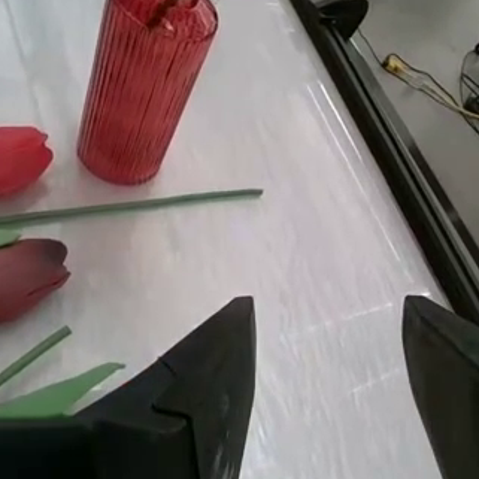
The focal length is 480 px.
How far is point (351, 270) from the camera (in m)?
0.350
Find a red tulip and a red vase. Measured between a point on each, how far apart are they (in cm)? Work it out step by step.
Red tulip: pixel (2, 160), depth ≈ 24.4 cm
Red vase: pixel (143, 76), depth ≈ 23.2 cm
Gap across the image ≈ 8.5 cm
Depth gap = 24.4 - 23.2 = 1.2 cm
Total distance = √(gap across the image² + depth gap²) = √(8.5² + 1.2²) = 8.6 cm
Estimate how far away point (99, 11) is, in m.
0.370
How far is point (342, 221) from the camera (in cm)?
37.2
